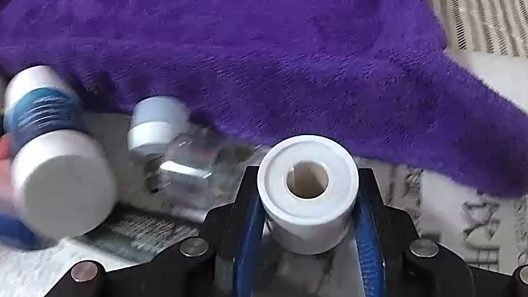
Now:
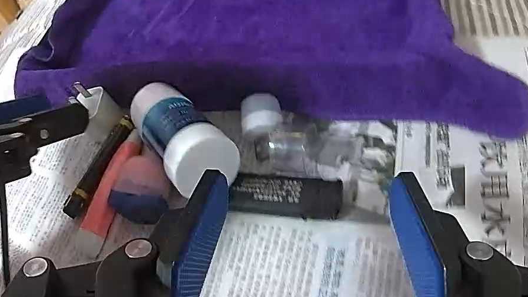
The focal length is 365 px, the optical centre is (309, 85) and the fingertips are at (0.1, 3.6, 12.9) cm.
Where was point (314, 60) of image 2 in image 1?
[245, 58]
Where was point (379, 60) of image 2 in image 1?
[332, 66]
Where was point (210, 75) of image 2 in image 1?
[112, 65]
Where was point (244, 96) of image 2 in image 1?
[143, 98]
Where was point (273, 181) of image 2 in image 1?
[163, 224]
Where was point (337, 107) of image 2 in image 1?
[269, 126]
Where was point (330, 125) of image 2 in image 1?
[256, 152]
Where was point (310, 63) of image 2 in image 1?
[239, 62]
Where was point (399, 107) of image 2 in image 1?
[355, 136]
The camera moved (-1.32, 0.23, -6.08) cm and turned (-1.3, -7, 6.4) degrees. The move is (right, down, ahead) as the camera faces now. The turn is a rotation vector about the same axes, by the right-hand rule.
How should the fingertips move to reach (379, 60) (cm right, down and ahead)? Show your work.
In image 1: (332, 66)
Lens distortion: small
Corrected for the turn = (332, 66) rotated by (1.3, 7, -6.4) degrees = (375, 52)
Parallax in y = 52 - 60 = -8 px, too small to triangulate
Depth ≈ 17.6 cm
Right of the camera = (x - centre x) × depth / focal length = (379 - 309) × 17.6 / 365 = 3.4 cm
Down from the camera = (y - centre y) × depth / focal length = (60 - 85) × 17.6 / 365 = -1.2 cm
Offset = (right, down, depth) - fingertips = (3.4, -1.2, 17.6) - (0.1, 3.6, 12.9) = (3.3, -4.8, 4.7) cm
Is that point where the fingertips would close? no
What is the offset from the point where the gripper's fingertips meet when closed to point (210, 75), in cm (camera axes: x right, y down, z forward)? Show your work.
In image 1: (112, 65)
Lens distortion: too large to triangulate
Depth ≈ 20.0 cm
Right of the camera ≈ -5.6 cm
Down from the camera ≈ -0.6 cm
Offset = (right, down, depth) - fingertips = (-5.6, -0.6, 20.0) - (0.1, 3.6, 12.9) = (-5.7, -4.2, 7.1) cm
Is that point where the fingertips would close? no
